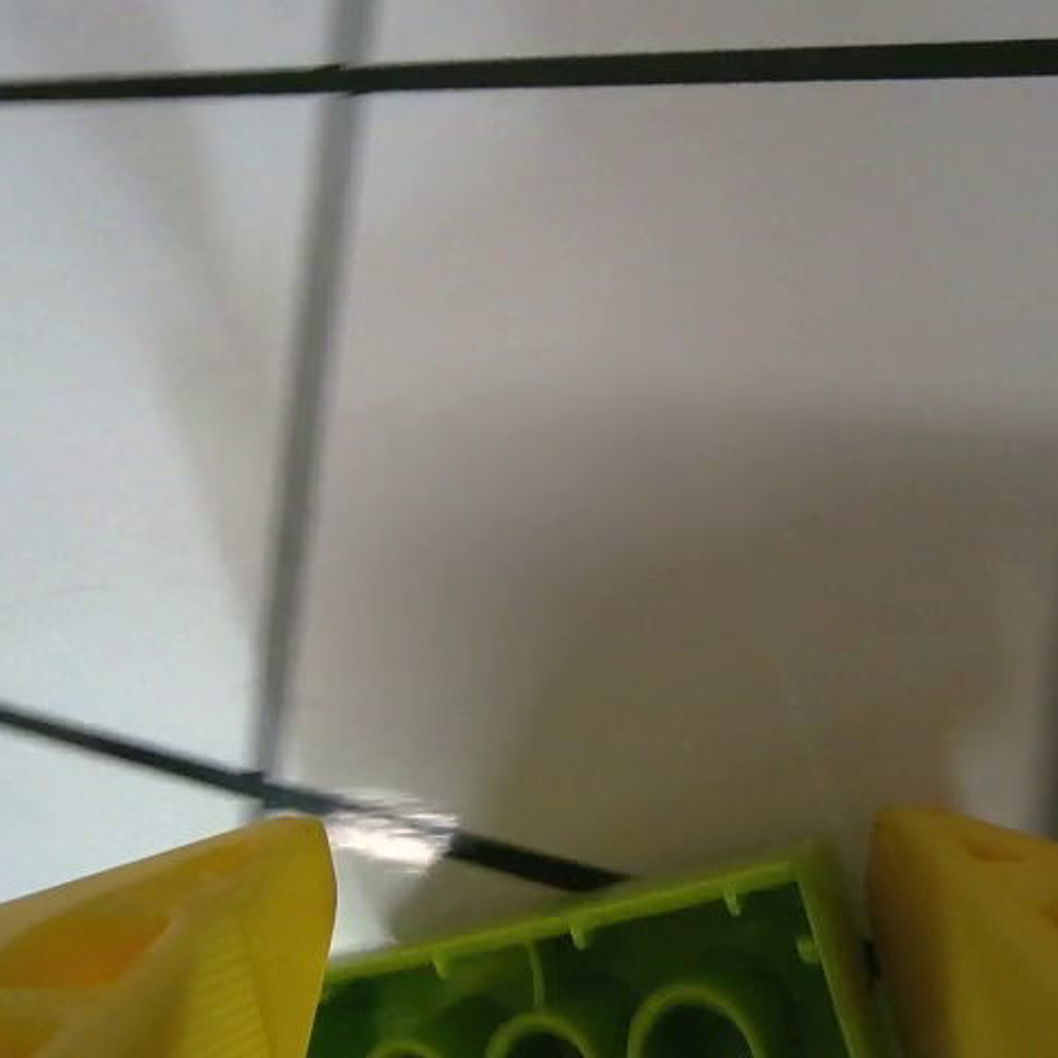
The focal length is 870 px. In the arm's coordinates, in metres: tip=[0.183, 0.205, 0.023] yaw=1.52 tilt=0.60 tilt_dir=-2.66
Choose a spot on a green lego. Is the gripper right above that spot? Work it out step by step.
Green lego: pixel (578, 1003)
Where the gripper would land: (633, 823)
Offset right in the image ≈ -0.006 m
Offset up in the image ≈ -0.019 m
Image right, in the arm's axes = (cos(yaw), sin(yaw)) = (cos(1.52), sin(1.52)) = (0.051, 0.999)
Image up, in the arm's axes = (-sin(yaw), cos(yaw)) = (-0.999, 0.051)
Move = offset right · image right + offset up · image up = -0.006 · (0.051, 0.999) + (-0.019) · (-0.999, 0.051) = (0.019, -0.007) m
New position = tip + move = (0.183, 0.205) + (0.019, -0.007) = (0.202, 0.198) m
Distance to move = √(0.019² + (-0.007)²) = 0.02025 m
Lined up (within 0.02 m)? 0.02025 ≥ 0.02, so no
